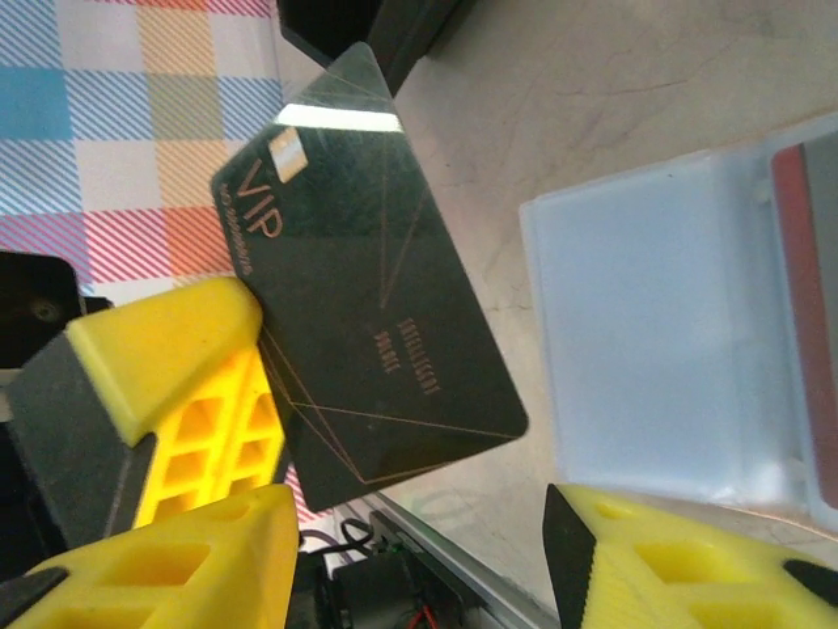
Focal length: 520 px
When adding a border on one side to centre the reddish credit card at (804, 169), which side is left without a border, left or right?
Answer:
left
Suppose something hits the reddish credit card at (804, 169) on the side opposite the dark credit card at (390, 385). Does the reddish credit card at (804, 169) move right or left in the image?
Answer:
left
